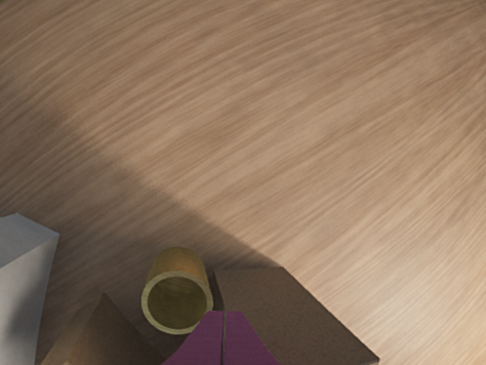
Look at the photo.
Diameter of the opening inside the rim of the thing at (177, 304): 33 millimetres
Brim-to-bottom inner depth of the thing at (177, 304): 46 millimetres
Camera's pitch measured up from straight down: 12 degrees
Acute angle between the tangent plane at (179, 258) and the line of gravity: 1 degree
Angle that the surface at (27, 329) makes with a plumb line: 0 degrees
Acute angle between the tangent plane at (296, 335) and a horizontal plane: 90 degrees
